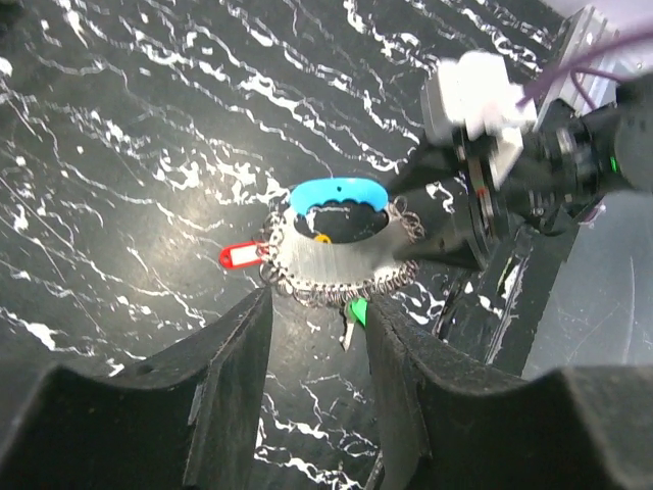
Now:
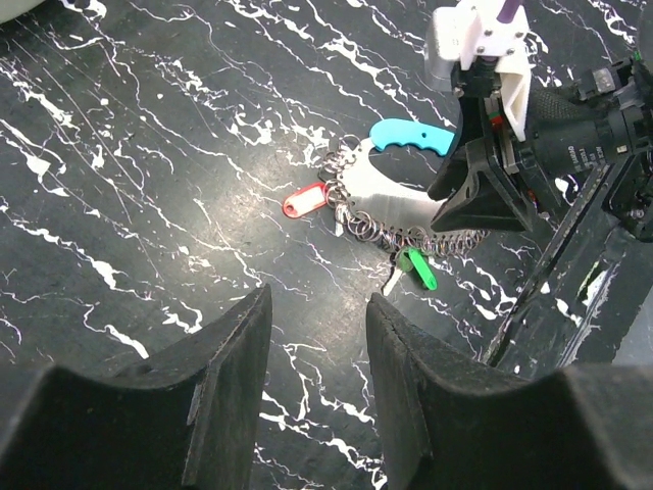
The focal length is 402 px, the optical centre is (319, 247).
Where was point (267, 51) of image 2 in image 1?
[185, 95]
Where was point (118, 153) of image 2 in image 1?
[42, 212]
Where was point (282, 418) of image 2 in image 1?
hidden
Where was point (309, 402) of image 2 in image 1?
[265, 428]
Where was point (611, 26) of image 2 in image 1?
[499, 46]
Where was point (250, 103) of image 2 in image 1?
[174, 148]
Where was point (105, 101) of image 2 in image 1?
[21, 160]
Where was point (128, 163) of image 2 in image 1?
[53, 221]
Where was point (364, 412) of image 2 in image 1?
[318, 429]
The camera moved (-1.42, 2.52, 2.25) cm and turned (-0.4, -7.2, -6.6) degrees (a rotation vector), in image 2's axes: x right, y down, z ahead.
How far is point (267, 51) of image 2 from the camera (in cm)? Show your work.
Same point in image 1: (185, 95)
Lens distortion: small
Corrected for the turn = (185, 95) rotated by (0.4, 7.2, 6.6) degrees = (257, 85)
Disparity in y = 85 − 51 = 34 px
Pixels from centre = 85 − 247 = -162 px
Depth = (focal length × move down − pixels from centre × move ahead) ÷ disparity = (402 × 2.52 − (-162) × 2.25) ÷ 34 = (1013.04 − (-364.5)) ÷ 34 = 1377.54 ÷ 34 = 40.5 cm
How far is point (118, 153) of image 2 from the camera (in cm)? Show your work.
Same point in image 1: (42, 212)
Lens distortion: small
Corrected for the turn = (42, 212) rotated by (0.4, 7.2, 6.6) degrees = (116, 185)
Disparity in y = 185 − 153 = 32 px
Pixels from centre = 185 − 247 = -62 px
Depth = (focal length × move down − pixels from centre × move ahead) ÷ disparity = (402 × 2.52 − (-62) × 2.25) ÷ 32 = (1013.04 − (-139.5)) ÷ 32 = 1152.54 ÷ 32 = 36.0 cm
